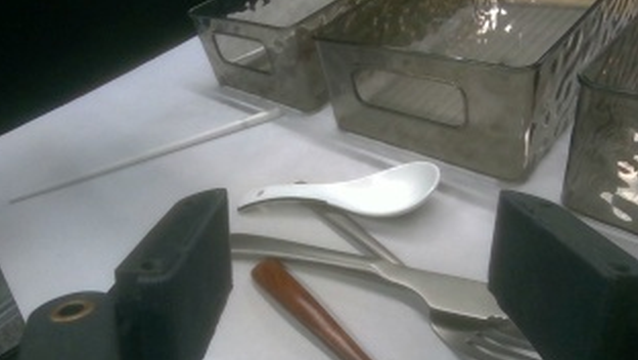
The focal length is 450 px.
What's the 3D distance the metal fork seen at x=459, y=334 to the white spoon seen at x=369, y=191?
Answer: approximately 4.1 inches
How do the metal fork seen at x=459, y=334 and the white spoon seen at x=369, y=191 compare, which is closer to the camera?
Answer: the metal fork
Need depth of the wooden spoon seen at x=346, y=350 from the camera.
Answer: approximately 7.9 inches
